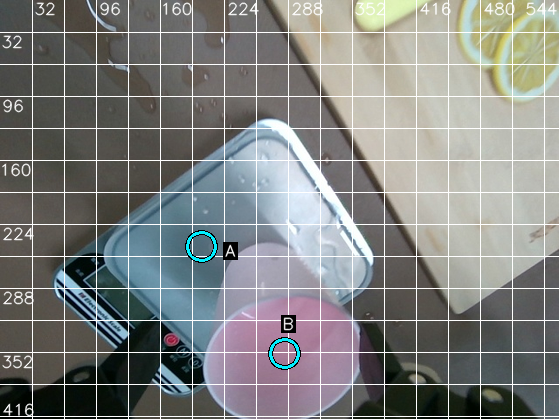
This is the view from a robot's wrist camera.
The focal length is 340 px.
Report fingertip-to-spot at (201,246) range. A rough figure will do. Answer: I'd put it at 0.09 m.
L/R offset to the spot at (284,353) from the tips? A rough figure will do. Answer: I'd say 0.01 m right.
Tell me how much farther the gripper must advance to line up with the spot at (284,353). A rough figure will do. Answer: Around 0.03 m to go.
